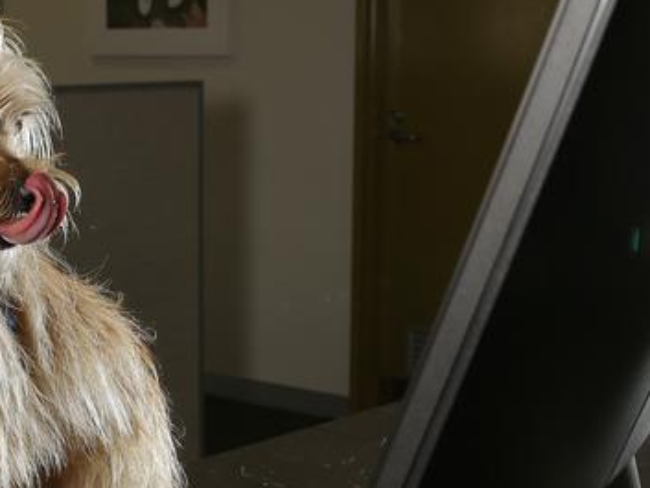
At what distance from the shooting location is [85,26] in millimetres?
5640

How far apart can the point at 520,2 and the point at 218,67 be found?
1.22 m

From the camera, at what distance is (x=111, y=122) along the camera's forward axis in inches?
87.5

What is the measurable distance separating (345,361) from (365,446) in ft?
12.5

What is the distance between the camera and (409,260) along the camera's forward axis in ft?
16.5

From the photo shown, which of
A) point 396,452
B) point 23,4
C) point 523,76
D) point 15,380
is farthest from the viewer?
point 23,4

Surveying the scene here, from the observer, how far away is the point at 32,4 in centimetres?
580

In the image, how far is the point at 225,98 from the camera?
17.3ft

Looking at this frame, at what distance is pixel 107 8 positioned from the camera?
18.1ft

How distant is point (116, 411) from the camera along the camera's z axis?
26.2 inches

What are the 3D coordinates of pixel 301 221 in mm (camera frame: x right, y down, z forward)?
(-90, -83, 5147)

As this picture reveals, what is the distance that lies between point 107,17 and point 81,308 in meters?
5.00

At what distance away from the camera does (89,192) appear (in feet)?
6.92

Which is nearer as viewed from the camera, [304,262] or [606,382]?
[606,382]

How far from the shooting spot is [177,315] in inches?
86.5

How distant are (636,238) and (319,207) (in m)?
4.59

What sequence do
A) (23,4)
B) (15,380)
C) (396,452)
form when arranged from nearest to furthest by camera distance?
(396,452) → (15,380) → (23,4)

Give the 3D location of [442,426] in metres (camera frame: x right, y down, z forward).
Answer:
(0.04, 0.06, 0.45)

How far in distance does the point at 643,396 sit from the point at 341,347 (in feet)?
14.9

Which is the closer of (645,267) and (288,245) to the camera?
(645,267)

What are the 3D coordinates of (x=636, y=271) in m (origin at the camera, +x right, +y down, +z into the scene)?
(0.12, 0.01, 0.51)

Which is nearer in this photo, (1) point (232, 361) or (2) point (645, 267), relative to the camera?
(2) point (645, 267)

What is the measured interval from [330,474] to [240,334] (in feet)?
13.7
